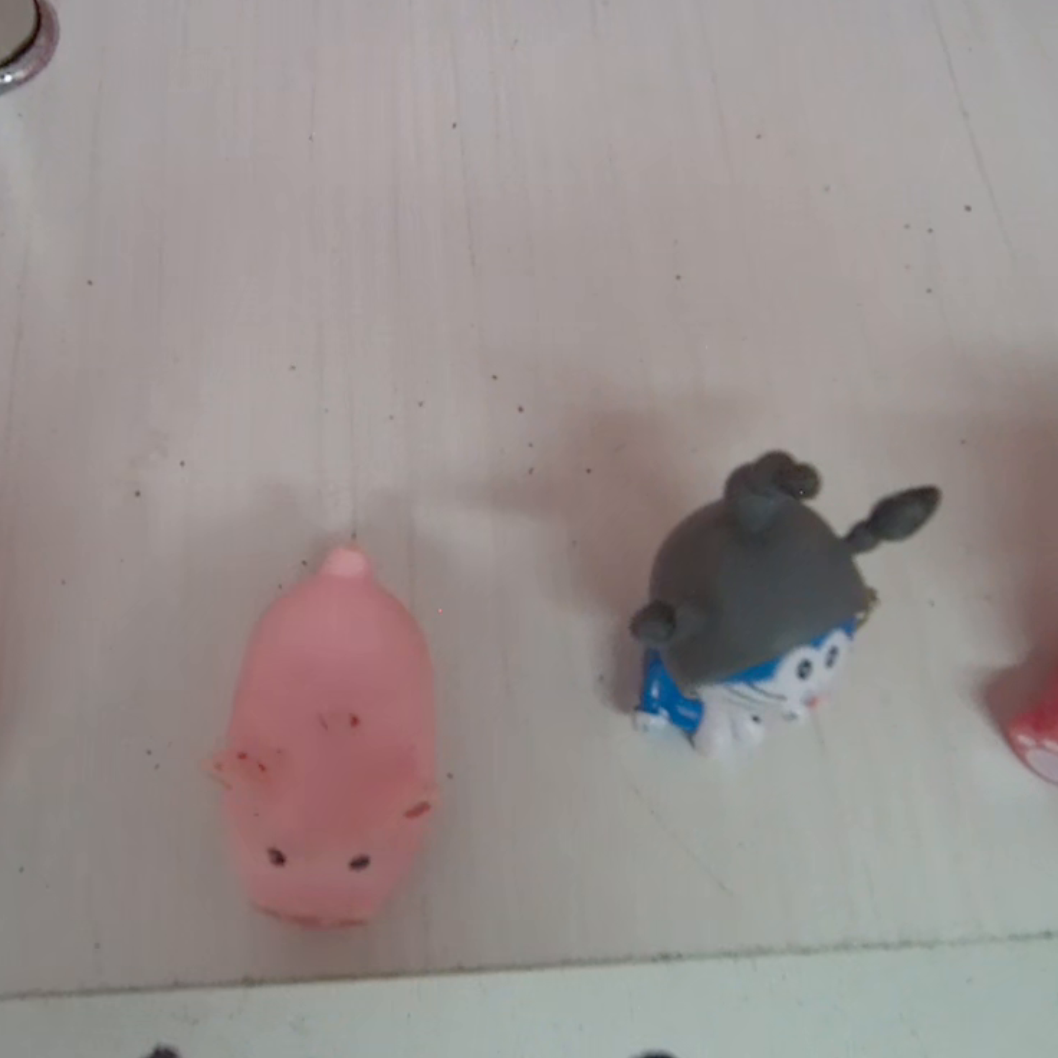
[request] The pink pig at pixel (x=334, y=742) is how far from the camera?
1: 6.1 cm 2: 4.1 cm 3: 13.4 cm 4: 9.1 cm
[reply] 3
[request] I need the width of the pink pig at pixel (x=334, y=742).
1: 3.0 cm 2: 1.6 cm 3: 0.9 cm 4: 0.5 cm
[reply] 1
